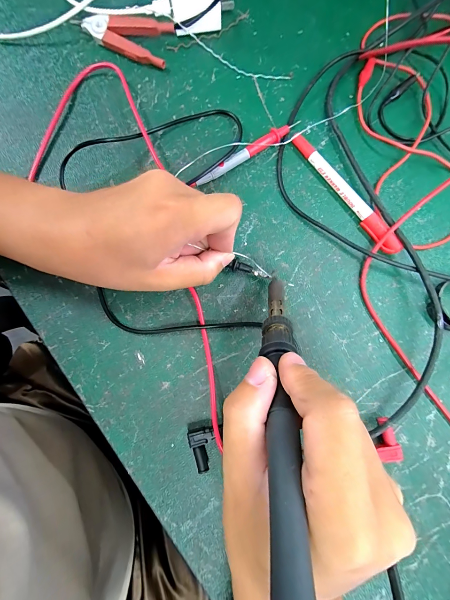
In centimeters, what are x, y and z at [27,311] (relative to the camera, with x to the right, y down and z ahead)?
(-16.4, 1.0, 23.4)

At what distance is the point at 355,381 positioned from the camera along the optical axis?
0.228 m

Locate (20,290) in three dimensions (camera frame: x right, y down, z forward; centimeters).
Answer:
(-17.1, -0.8, 23.6)

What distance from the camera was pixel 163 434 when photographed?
0.720 feet

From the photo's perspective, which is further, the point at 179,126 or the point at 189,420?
the point at 179,126

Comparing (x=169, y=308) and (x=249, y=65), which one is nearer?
(x=169, y=308)

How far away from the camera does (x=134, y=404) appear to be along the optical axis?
22.3cm

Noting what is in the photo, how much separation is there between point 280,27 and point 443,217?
9.81 inches

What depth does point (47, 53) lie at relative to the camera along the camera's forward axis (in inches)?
11.02

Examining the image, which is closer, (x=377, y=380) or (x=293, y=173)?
(x=377, y=380)

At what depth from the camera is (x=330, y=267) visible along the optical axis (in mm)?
244

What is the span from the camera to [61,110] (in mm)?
266

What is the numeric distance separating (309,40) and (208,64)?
10.8 centimetres

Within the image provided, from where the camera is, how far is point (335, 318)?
0.238m

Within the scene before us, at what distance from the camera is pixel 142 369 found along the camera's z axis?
22.7 centimetres

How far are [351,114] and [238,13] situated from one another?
160 mm

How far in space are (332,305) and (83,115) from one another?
11.45 inches

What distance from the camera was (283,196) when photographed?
25.6 cm

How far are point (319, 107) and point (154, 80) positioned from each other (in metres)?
0.163

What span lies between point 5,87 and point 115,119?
11.3 cm

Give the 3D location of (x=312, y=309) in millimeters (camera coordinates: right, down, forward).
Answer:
(74, 8, 238)
